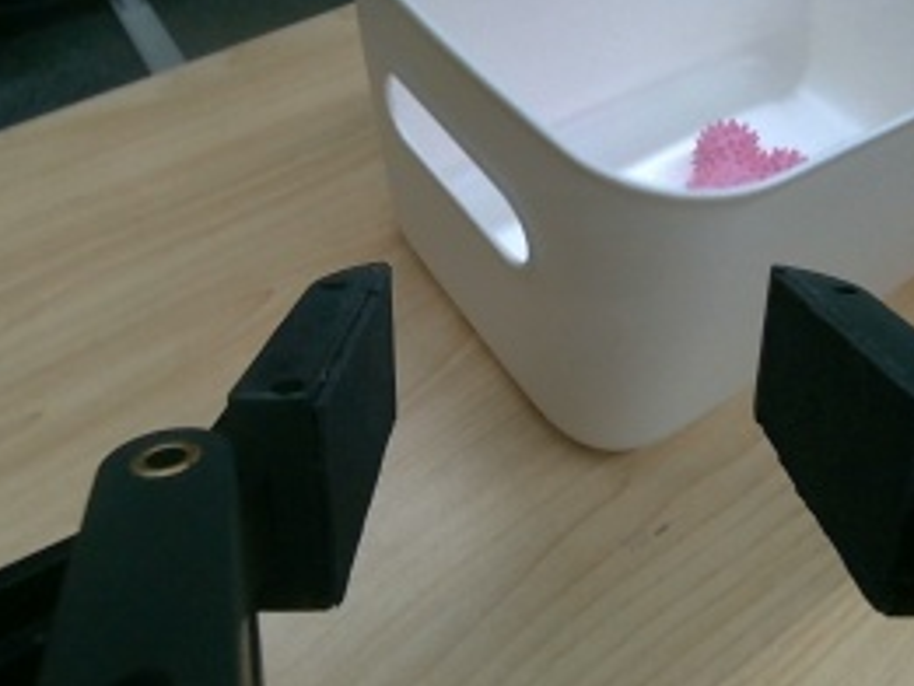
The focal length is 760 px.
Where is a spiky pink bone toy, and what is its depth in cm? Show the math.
Pixel: (733, 162)
Edges: (695, 154), (803, 154)
Apparent size = 803 − 695 = 108 px
Physical size ≈ 4.7 cm
Distance from the camera = focal length × physical size ÷ apparent size = 760 × 4.7 ÷ 108 = 33.1 cm
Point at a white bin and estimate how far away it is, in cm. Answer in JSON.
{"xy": [611, 1], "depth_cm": 35.7}
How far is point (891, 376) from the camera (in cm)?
7.5
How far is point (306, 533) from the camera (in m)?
0.07
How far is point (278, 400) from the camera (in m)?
0.07
